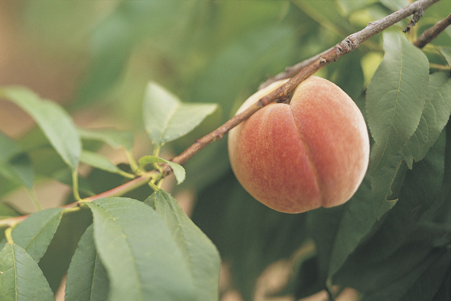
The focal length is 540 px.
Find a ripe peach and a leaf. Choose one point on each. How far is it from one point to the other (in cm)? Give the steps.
Ripe peach: at (302, 148), depth ≈ 26.5 cm
Leaf: at (396, 97), depth ≈ 26.4 cm
Difference across the image ≈ 5.3 cm
Depth difference = 26.5 − 26.4 = 0.1 cm
Total distance = √(difference across the image² + depth difference²) = √(5.3² + 0.1²) = 5.3 cm
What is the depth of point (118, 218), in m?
0.26
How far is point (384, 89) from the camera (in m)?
0.27
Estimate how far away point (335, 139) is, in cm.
26.3
